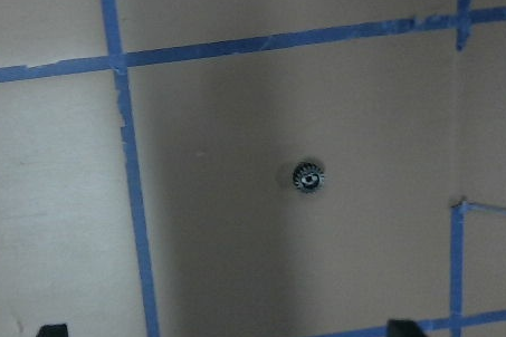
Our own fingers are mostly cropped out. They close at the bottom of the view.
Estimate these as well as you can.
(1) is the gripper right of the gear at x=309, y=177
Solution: no
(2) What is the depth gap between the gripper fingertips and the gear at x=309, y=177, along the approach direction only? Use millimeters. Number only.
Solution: 229
